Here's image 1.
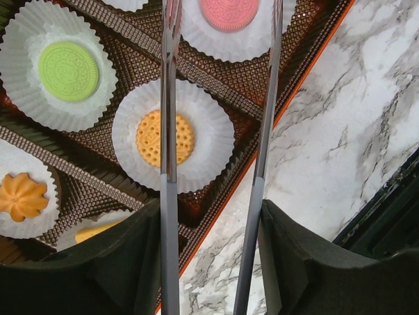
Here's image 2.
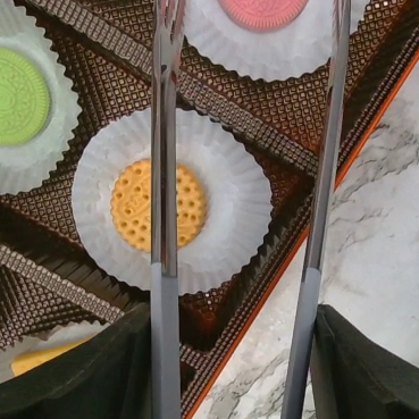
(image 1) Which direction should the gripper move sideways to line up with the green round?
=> Left.
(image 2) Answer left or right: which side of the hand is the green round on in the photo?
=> Left.
